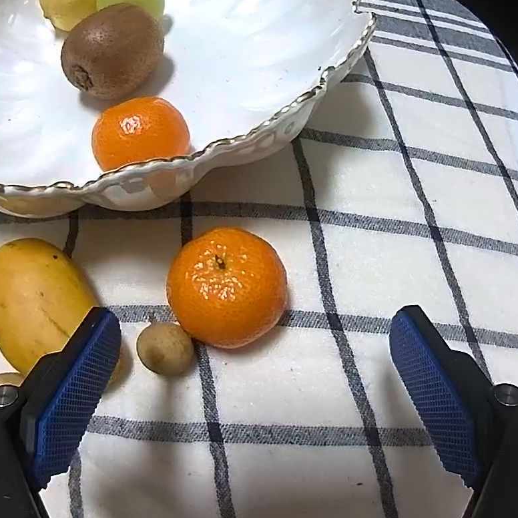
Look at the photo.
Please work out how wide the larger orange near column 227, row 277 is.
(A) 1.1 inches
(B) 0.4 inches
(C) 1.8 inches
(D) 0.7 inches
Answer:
C
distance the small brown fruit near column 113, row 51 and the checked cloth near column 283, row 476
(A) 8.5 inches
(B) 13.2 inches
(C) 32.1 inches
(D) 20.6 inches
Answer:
A
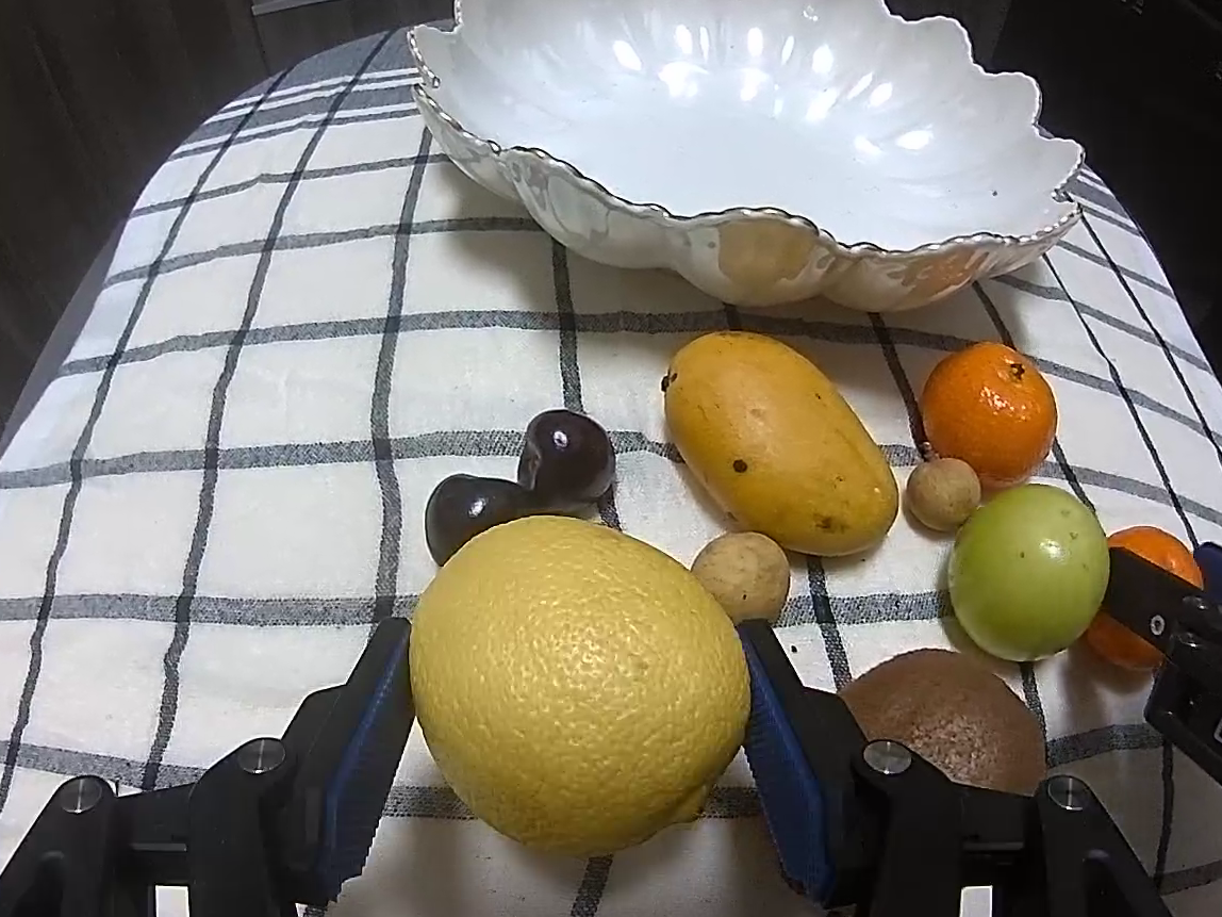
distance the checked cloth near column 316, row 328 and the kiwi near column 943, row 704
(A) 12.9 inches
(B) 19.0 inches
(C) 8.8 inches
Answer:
C
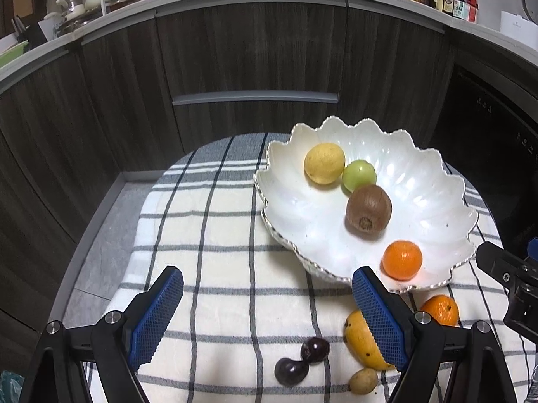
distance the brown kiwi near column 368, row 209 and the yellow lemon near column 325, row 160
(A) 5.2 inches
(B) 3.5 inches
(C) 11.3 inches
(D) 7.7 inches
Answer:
B
